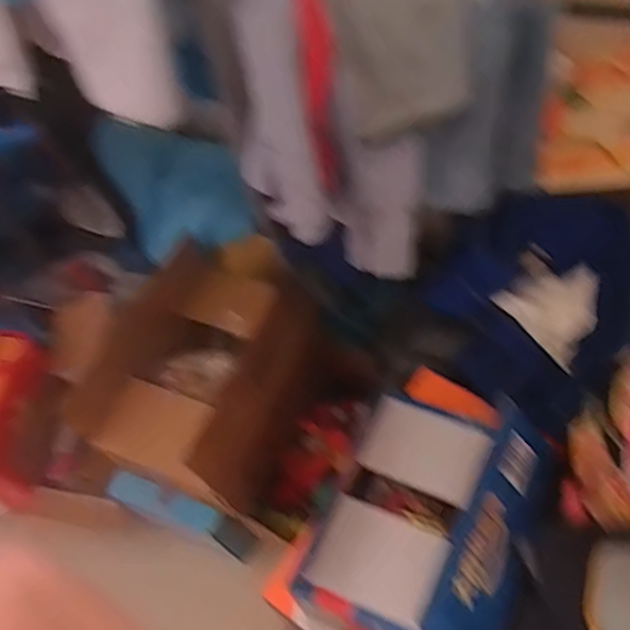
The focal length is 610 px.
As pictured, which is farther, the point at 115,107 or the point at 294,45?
the point at 115,107

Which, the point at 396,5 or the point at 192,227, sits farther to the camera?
the point at 192,227

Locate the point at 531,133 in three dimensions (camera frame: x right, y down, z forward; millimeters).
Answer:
(267, -224, 734)

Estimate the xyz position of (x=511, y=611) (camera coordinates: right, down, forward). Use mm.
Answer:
(224, 336, 693)

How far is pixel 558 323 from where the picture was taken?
0.880 metres

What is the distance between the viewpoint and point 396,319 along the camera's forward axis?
3.402ft

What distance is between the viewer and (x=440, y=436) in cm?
79.2

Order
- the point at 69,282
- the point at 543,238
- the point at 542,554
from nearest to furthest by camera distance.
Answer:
the point at 542,554, the point at 543,238, the point at 69,282

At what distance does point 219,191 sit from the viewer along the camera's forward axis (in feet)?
4.456

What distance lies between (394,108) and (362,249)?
237 mm

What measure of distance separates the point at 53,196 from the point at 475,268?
100.8 centimetres

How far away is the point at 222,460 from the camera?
119.5cm

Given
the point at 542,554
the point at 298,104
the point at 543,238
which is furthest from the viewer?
the point at 543,238

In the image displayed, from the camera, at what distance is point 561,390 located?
923mm

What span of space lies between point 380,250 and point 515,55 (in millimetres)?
327

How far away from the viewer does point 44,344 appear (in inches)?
54.89

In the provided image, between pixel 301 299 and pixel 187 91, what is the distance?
37.9 cm

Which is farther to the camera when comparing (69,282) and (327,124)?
(69,282)

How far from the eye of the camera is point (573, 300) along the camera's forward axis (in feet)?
2.828

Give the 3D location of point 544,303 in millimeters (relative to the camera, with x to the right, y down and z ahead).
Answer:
(339, -18, 883)

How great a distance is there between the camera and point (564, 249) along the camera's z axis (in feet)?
3.104

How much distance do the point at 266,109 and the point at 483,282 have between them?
1.479 feet

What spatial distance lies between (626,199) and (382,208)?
1.251ft
